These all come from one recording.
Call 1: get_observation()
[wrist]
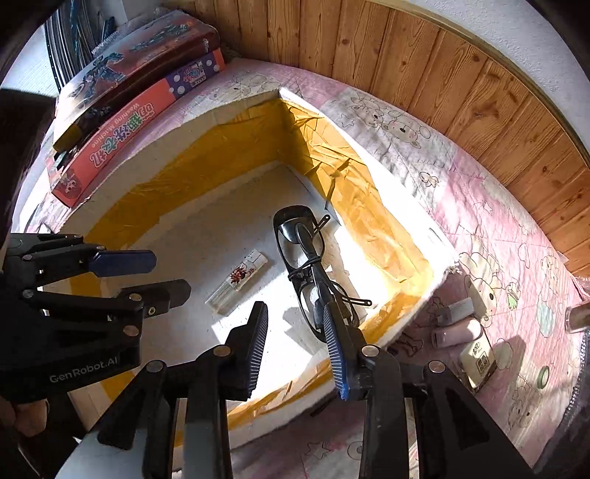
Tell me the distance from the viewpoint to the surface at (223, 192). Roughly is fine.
About 0.27 metres

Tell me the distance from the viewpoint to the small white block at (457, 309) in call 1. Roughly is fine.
About 0.21 metres

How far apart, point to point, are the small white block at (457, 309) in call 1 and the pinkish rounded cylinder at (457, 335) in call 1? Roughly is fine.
About 0.03 metres

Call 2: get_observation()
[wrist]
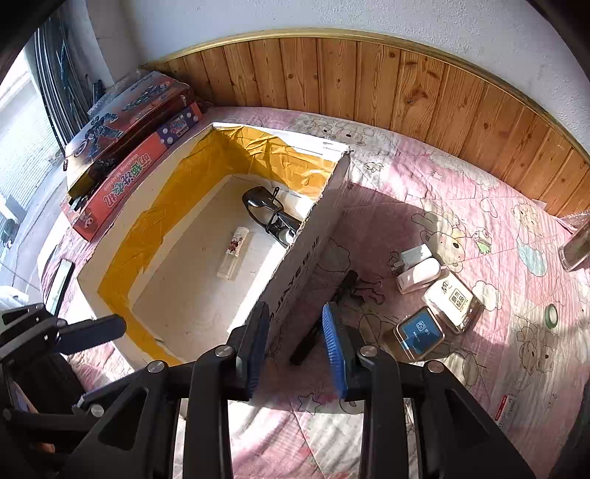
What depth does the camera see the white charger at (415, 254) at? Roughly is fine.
About 0.26 metres

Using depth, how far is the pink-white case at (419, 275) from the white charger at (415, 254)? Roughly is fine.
About 0.03 metres

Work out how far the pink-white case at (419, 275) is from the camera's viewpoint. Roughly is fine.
About 0.25 metres

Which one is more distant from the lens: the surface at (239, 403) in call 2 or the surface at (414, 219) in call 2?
The surface at (414, 219) in call 2

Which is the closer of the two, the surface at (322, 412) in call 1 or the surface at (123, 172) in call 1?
The surface at (123, 172) in call 1

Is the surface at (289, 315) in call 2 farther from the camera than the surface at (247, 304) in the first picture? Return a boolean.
True

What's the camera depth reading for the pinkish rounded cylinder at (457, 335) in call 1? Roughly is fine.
About 0.20 metres

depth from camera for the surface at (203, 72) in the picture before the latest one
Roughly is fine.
About 0.37 metres

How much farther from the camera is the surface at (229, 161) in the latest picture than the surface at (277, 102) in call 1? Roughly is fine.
0.15 metres

